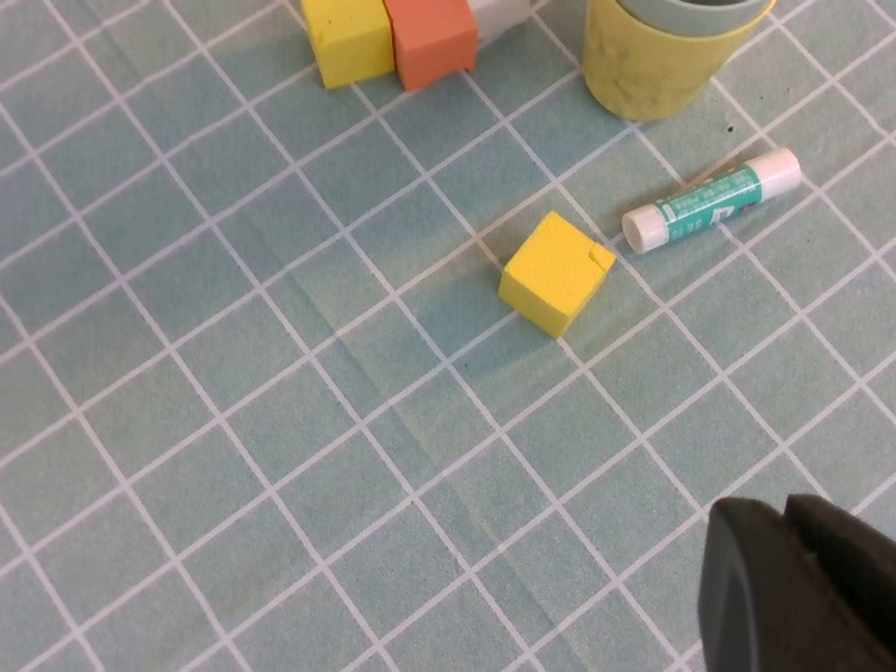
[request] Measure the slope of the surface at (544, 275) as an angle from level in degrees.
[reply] 2 deg.
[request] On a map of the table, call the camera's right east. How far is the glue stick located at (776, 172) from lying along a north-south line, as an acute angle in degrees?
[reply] 63 deg.
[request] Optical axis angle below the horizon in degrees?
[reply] 74 deg.
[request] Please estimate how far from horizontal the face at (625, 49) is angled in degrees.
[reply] 85 deg.
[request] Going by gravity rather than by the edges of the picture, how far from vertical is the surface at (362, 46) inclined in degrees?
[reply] 1 deg.
